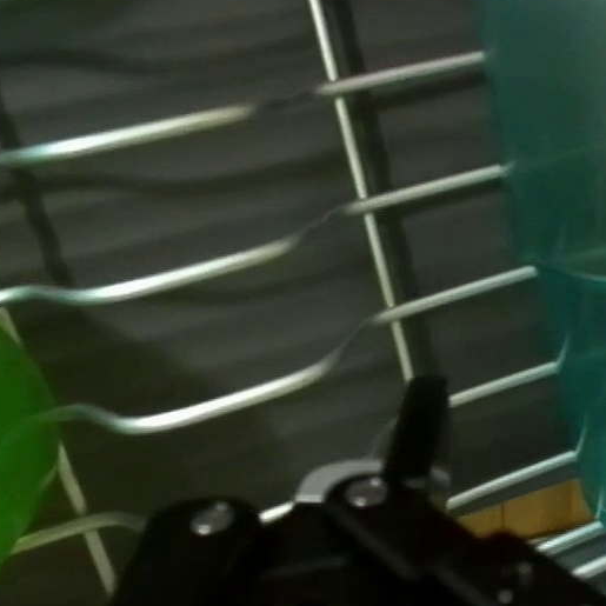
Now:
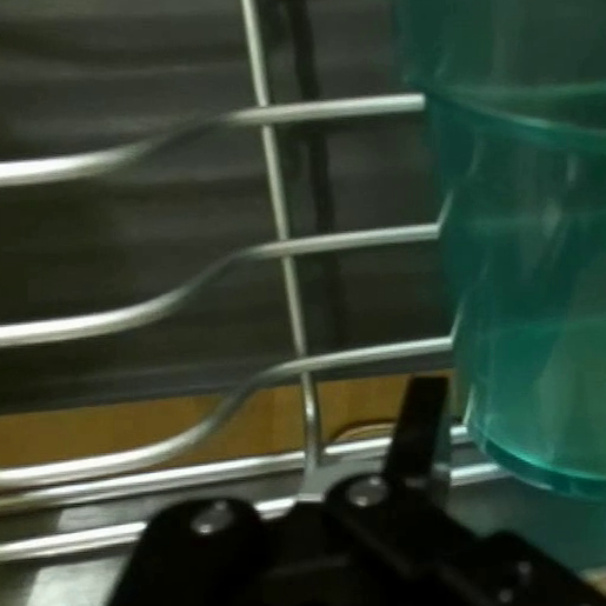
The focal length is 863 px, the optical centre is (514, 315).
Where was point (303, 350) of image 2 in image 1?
hidden
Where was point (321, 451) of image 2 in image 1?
hidden
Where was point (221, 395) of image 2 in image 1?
hidden
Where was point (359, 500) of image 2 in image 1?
on the gripper
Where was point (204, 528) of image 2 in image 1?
on the gripper
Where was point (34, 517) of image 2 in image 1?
out of view
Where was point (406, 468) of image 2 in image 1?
on the gripper
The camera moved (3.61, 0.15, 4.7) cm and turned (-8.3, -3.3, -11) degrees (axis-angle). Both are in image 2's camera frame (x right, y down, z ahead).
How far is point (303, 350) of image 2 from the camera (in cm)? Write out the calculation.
Match in image 1: hidden, so can't triangulate
Depth ≈ 21.2 cm
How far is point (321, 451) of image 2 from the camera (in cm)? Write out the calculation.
Match in image 1: hidden, so can't triangulate
Depth ≈ 20.7 cm
